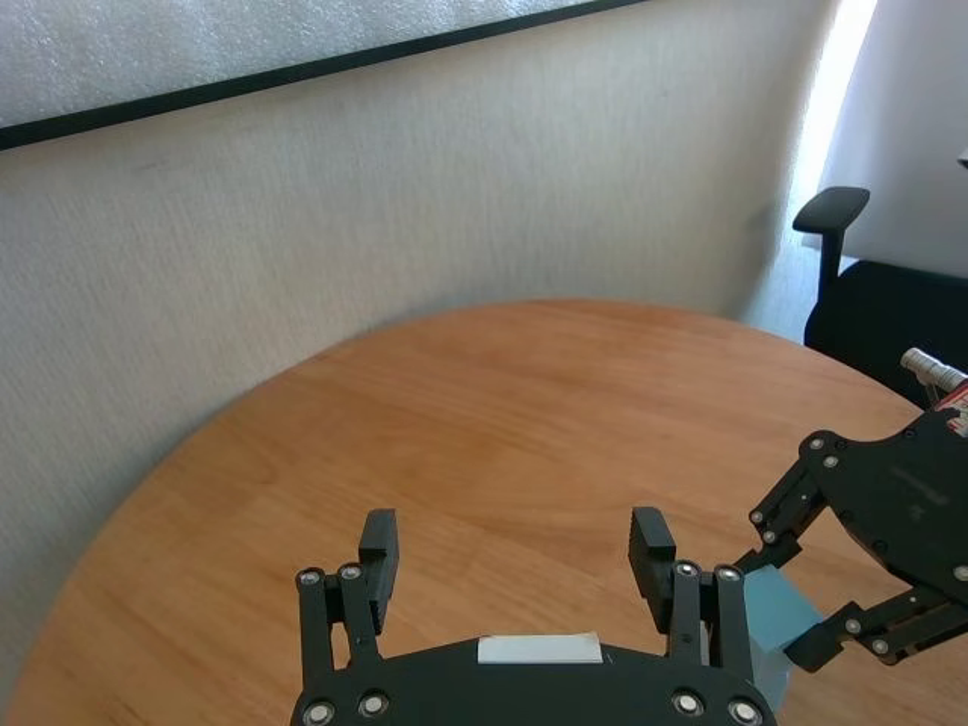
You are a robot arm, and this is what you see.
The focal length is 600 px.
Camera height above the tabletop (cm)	29.9
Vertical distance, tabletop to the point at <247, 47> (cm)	26.5
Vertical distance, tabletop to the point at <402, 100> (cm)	19.8
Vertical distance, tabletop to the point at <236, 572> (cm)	0.0
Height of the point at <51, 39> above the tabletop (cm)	28.8
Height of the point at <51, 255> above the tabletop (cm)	16.8
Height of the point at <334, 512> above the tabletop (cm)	0.0
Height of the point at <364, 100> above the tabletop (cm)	20.6
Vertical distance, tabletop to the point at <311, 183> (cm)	15.4
